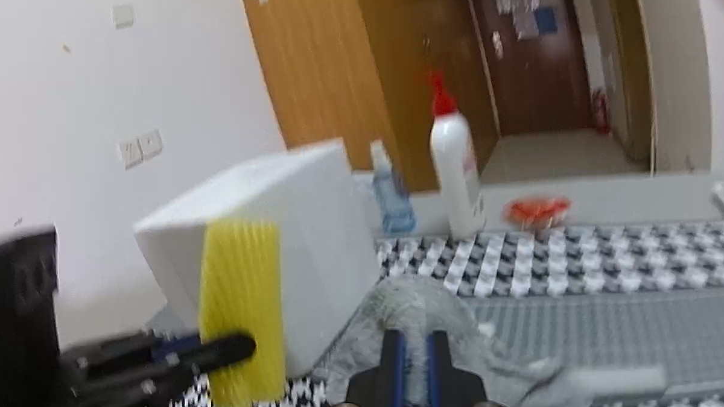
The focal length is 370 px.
1. If this image were projected onto a thin screen and watched from in front of the screen, would the sock at (413, 310) appear to the right or left of the red packet at (537, 209)?
[a] right
[b] left
[b] left
2. If the arm is centered on the red packet at (537, 209) and needs to be centered on the sock at (413, 310), does it move left or right in the camera view?
[a] right
[b] left
[b] left
3. Which of the sock at (413, 310) or the small blue bottle at (388, 191) sits with a smaller gap to the image's upper border?
[a] the sock
[b] the small blue bottle
[b] the small blue bottle
4. If pixels are streamed from the bottom row upward, does the white pump bottle at (455, 172) arrive before the sock at (413, 310)?
[a] no
[b] yes
[a] no
